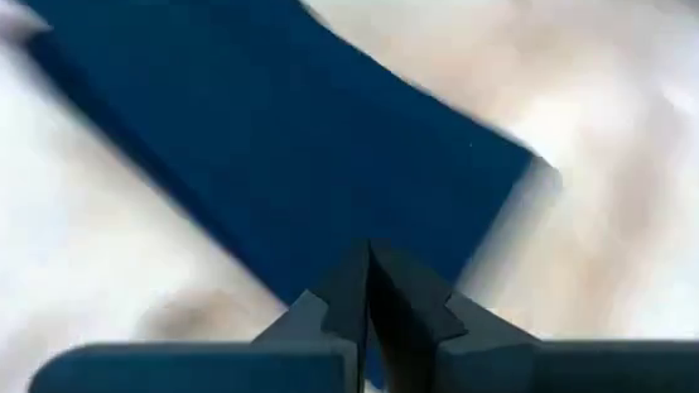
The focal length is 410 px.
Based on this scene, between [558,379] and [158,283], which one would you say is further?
[158,283]

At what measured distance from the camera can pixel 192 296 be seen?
156 millimetres

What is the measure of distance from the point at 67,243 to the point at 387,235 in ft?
0.432

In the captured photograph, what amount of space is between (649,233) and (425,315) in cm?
21.2

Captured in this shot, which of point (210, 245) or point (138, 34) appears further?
point (138, 34)

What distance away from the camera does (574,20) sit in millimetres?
309

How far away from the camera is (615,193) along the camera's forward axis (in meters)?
0.230

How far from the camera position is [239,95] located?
205 mm

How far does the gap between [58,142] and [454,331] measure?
18.8 cm

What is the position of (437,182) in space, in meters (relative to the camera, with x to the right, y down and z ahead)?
(0.043, -0.007, 0.206)

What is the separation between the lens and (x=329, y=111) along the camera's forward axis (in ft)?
0.697

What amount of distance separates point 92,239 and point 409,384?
0.465 feet

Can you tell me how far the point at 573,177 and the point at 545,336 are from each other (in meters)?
0.094

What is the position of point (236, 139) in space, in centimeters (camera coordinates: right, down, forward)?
(-5.4, -2.7, 19.2)

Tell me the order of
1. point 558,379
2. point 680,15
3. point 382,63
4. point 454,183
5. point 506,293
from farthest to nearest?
point 680,15
point 382,63
point 454,183
point 506,293
point 558,379

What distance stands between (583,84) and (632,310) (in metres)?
0.149

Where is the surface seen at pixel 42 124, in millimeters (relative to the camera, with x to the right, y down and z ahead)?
(-138, -32, 175)

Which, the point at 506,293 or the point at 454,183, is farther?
the point at 454,183

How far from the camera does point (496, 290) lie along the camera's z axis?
0.185 metres

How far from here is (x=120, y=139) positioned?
0.180 m

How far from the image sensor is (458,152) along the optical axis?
219 mm

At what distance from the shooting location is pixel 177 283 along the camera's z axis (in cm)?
15.6

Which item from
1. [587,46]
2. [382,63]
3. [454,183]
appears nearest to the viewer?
[454,183]
